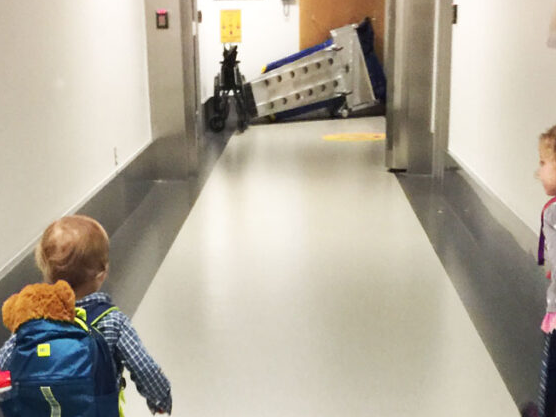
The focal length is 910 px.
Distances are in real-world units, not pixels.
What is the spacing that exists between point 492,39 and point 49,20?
95.7 inches

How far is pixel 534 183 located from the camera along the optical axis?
13.3 feet

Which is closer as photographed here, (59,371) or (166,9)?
(59,371)

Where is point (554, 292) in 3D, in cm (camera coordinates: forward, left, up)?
(248, -76, -23)

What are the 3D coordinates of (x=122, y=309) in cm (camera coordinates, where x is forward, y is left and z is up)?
(395, 68, -44)

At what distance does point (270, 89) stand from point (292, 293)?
21.1ft

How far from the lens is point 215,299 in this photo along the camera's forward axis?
13.6 feet

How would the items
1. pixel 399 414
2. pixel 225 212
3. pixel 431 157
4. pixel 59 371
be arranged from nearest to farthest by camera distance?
pixel 59 371 → pixel 399 414 → pixel 225 212 → pixel 431 157

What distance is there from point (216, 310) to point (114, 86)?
8.00 ft

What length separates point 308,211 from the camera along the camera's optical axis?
6.00m

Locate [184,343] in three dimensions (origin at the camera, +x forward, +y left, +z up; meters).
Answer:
(3.59, 0.37, -0.54)

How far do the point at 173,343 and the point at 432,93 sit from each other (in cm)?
410

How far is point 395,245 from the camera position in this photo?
16.7 ft

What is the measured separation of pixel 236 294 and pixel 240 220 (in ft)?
5.14

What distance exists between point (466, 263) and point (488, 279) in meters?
0.31

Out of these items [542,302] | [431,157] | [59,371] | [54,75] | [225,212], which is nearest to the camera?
[59,371]

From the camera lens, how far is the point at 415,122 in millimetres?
7231

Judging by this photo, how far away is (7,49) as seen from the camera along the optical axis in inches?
148

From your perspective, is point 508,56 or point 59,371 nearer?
point 59,371

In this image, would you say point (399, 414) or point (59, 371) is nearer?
point (59, 371)

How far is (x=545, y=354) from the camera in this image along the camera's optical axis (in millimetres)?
2664

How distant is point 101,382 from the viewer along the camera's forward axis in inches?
76.0

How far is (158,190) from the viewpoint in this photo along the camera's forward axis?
685cm
